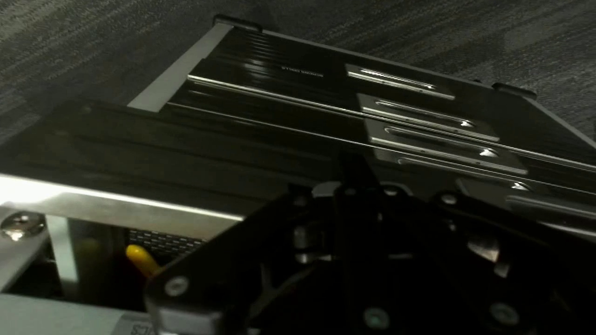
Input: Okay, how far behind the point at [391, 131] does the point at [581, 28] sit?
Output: 41.7 centimetres
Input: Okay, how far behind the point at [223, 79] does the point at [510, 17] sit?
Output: 41.1 centimetres
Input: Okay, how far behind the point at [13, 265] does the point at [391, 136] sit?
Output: 19.4 centimetres
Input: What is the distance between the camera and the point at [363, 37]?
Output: 85.8 centimetres
